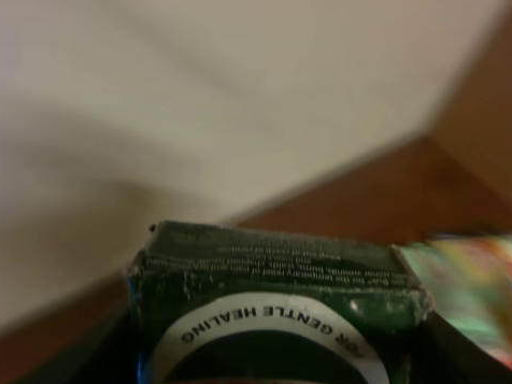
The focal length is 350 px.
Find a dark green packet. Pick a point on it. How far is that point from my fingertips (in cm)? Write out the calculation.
Where the fingertips would meet: at (260, 320), depth ~ 9.5 cm
Dark green packet: at (270, 310), depth ~ 6.8 cm
Forward = object depth - fingertip depth = 6.8 - 9.5 = -2.7 cm
Right of the fingertips ~ 0.2 cm
Down from the fingertips ~ -1.2 cm
Distance = sqrt(forward**2 + right**2 + down**2) = sqrt((-2.7)**2 + 0.2**2 + (-1.2)**2) = 3.0 cm
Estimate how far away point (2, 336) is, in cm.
28.2
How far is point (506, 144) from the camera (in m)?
0.532
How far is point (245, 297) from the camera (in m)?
0.068
